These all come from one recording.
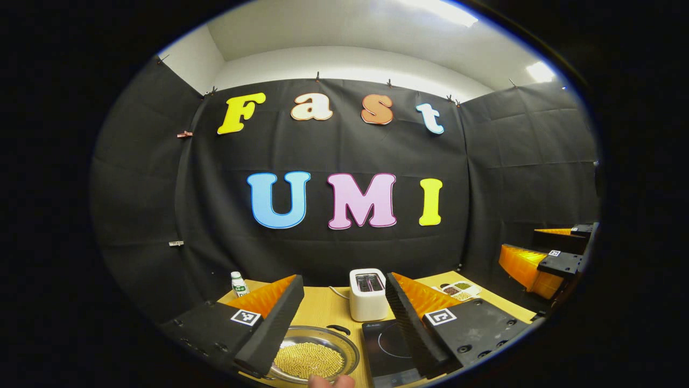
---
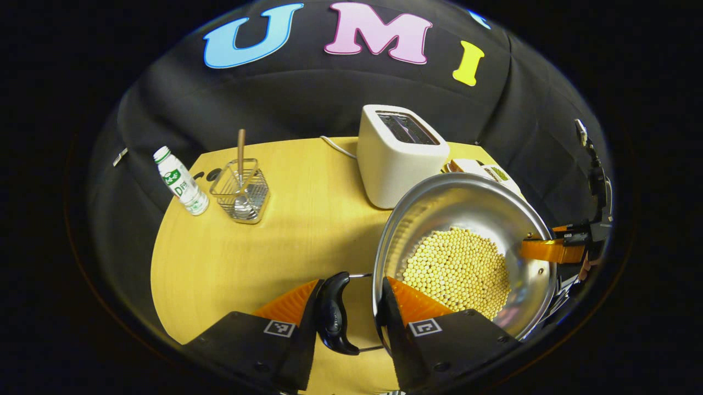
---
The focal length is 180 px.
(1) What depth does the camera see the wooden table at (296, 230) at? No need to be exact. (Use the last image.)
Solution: ~0.32 m.
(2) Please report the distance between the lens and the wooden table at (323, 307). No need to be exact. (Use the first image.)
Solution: ~0.57 m.
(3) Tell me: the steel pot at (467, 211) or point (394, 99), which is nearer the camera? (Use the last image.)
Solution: The steel pot at (467, 211).
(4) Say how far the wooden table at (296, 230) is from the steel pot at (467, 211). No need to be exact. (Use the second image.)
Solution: ~0.30 m.
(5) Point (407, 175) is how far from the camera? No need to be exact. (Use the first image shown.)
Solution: ~0.90 m.
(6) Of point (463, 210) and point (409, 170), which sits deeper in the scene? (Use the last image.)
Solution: Point (409, 170).
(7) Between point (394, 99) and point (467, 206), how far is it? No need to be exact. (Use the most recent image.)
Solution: ~0.54 m.
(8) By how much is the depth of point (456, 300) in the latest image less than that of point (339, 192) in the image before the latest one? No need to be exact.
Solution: 0.71 m.
